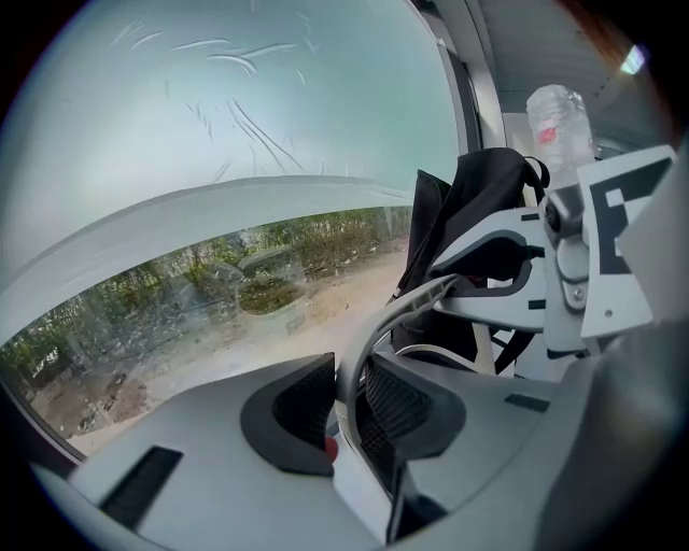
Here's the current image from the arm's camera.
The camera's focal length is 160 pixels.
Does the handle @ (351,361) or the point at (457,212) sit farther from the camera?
point at (457,212)

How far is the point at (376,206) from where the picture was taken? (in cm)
27.8

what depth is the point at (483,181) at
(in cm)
18.6

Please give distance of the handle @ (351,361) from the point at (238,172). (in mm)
188

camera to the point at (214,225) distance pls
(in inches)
4.9

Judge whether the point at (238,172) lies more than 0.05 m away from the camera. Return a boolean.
true

